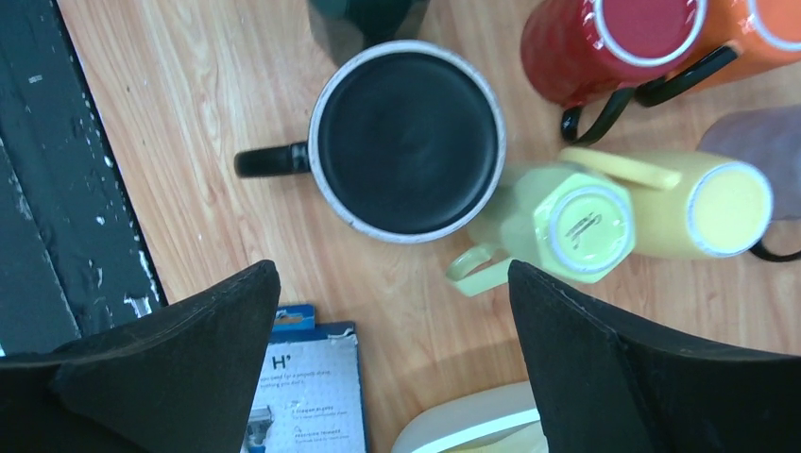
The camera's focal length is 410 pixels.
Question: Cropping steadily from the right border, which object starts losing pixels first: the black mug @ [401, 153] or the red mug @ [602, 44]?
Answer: the red mug

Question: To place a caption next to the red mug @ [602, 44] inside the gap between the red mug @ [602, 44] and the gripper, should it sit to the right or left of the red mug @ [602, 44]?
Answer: left

